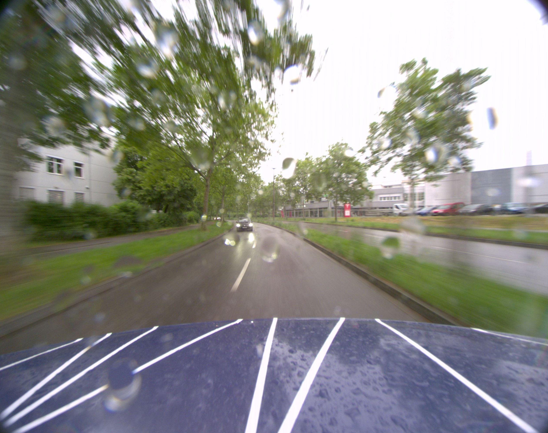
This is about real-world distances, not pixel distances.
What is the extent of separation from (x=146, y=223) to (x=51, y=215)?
988cm

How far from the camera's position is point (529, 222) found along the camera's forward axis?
47.1 ft

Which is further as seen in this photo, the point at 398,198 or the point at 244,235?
the point at 398,198

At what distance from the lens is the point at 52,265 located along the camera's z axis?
645cm

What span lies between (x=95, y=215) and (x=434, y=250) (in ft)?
68.6

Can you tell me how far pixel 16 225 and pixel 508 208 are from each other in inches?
1743

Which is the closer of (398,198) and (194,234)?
(194,234)

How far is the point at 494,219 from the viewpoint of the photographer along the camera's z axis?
16727mm

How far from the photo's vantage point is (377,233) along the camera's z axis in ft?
50.2

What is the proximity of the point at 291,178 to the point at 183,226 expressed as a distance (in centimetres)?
2358

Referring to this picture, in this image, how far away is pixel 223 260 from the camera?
7.93 meters

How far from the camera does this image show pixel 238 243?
1285 cm

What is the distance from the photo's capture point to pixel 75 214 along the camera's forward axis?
43.5 ft

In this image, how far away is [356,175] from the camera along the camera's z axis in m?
26.8

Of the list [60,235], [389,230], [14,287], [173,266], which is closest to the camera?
[14,287]

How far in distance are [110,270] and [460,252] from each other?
8.48 metres

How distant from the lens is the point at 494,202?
43325mm

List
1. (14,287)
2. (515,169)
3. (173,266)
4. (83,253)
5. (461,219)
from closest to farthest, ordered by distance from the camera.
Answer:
1. (461,219)
2. (14,287)
3. (173,266)
4. (83,253)
5. (515,169)

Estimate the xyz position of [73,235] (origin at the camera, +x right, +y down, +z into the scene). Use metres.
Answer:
(-12.89, 1.23, 12.93)

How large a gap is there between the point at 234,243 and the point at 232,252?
3.31 m

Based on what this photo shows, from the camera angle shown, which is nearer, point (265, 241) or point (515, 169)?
point (265, 241)

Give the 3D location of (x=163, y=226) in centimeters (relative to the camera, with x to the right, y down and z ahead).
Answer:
(-1457, 128, 2637)

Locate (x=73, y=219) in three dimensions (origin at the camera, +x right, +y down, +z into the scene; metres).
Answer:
(-13.12, 0.22, 13.13)
